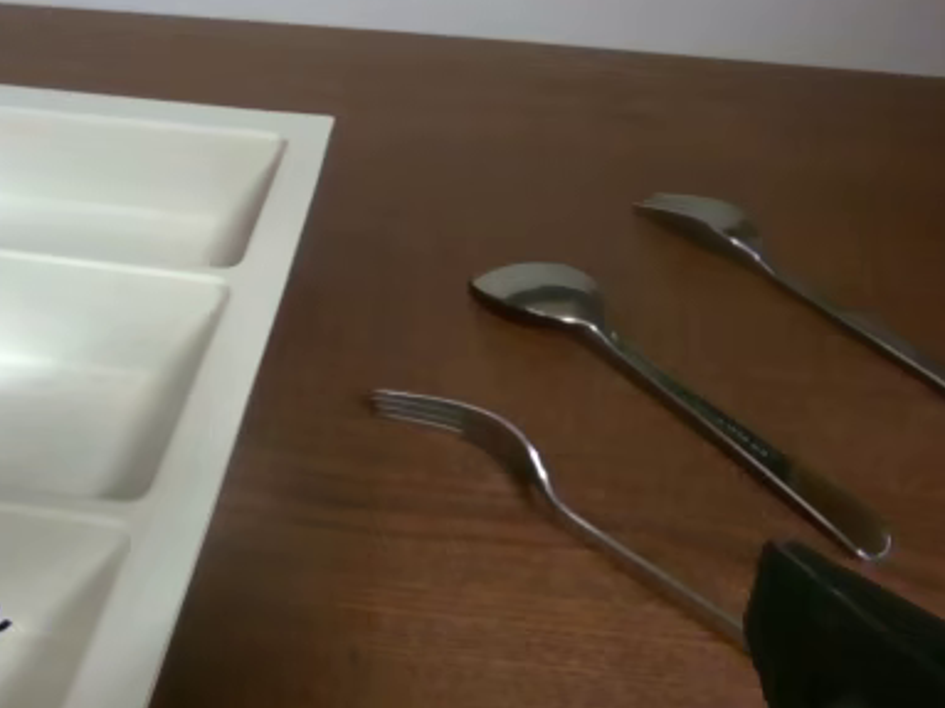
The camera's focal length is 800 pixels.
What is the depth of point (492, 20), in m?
0.581
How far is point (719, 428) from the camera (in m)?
0.308
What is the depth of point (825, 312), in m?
0.364
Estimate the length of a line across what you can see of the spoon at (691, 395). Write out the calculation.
Actual span ≈ 17.9 cm
Edge pixels: (500, 266), (885, 525)
Span in the image = √((885 - 500)² + (525 - 266)²) = 464 px
